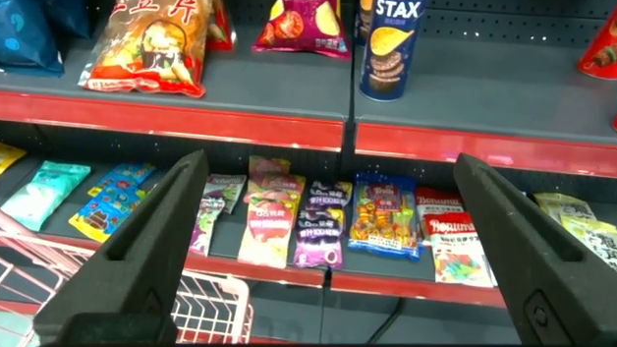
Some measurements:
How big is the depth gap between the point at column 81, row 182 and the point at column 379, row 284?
6.5 inches.
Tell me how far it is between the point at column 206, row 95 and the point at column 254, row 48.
6.6 inches.
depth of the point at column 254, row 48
22.3 inches.
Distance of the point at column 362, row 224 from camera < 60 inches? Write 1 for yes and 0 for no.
1
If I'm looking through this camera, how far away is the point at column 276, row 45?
21.8 inches.
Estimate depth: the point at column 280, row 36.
21.1 inches.
